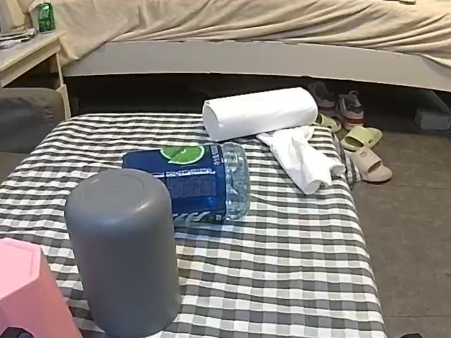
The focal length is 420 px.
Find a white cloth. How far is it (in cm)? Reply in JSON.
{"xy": [449, 34], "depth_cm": 138.3}
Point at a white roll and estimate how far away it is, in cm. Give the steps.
Pixel: (267, 110)
Edges: (204, 122), (315, 102)
Size in the image = √((315 − 204)² + (122 − 102)²) = 113 px
Physical size ≈ 14.7 cm
Depth = focal length × physical size ÷ size in the image = 420 × 14.7 ÷ 113 = 54.6 cm
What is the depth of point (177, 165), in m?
0.359
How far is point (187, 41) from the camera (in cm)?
154.7
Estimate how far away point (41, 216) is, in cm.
40.4
